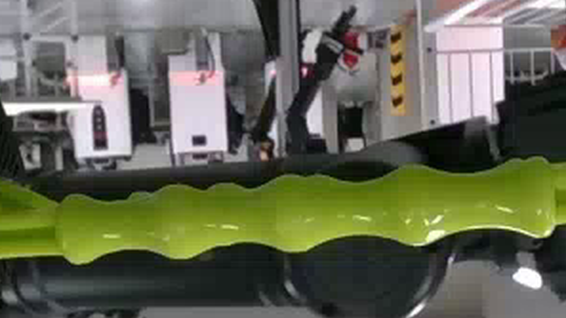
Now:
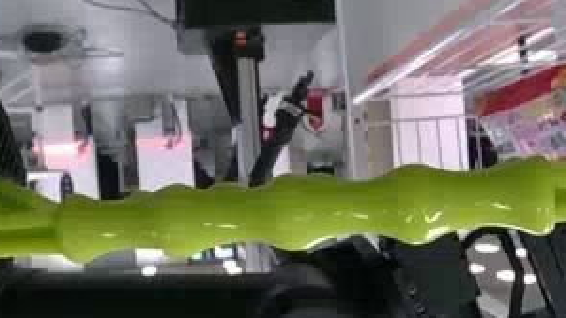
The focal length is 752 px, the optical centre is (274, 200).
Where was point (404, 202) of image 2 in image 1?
moved
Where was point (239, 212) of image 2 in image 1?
moved
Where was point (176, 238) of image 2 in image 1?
moved
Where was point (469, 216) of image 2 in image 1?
moved
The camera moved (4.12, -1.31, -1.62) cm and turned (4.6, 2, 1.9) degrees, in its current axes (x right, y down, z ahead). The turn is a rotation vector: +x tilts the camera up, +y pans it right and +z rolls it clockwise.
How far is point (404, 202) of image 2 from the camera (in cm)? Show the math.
In image 1: it moved, so can't triangulate
Depth by eye ~ 14.0 cm
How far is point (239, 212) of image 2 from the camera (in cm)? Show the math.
In image 1: it moved, so can't triangulate
Depth by eye ~ 14.0 cm
